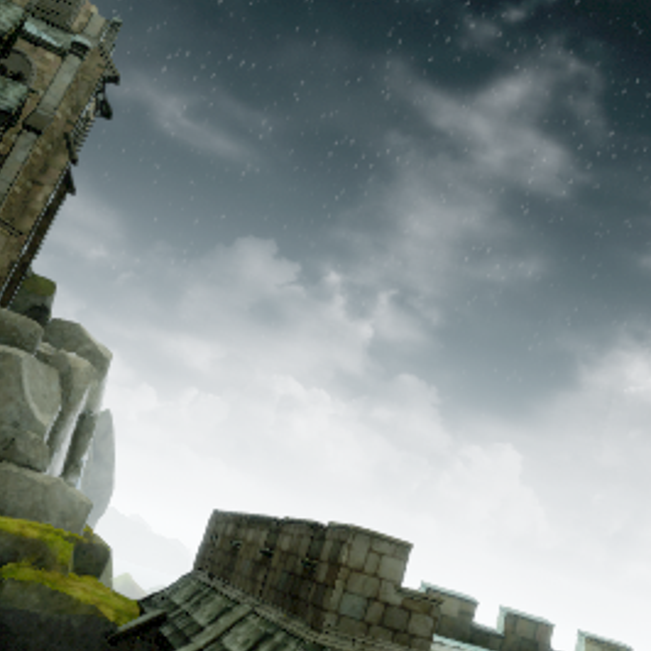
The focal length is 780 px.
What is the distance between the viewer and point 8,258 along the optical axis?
36095 millimetres

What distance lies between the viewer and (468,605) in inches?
1201

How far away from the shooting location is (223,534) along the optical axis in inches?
1009

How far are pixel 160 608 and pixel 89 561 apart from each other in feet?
21.2

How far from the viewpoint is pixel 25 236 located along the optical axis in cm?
3644

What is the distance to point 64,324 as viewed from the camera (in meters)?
44.0

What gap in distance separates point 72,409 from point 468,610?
20.1 metres

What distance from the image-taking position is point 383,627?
1517 centimetres

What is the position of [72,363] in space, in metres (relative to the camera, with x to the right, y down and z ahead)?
(-11.61, 1.55, 39.24)

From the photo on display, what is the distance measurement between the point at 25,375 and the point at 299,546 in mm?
19880

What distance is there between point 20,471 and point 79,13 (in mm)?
21789

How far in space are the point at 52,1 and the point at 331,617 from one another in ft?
113

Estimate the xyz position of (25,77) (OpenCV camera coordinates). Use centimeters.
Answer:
(-1336, -1152, 3704)

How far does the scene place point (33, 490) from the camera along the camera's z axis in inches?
1269

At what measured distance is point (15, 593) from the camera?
2482cm

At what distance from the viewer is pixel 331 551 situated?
15.8 m

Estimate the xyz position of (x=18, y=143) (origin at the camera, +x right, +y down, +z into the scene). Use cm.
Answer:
(-1311, -817, 3579)
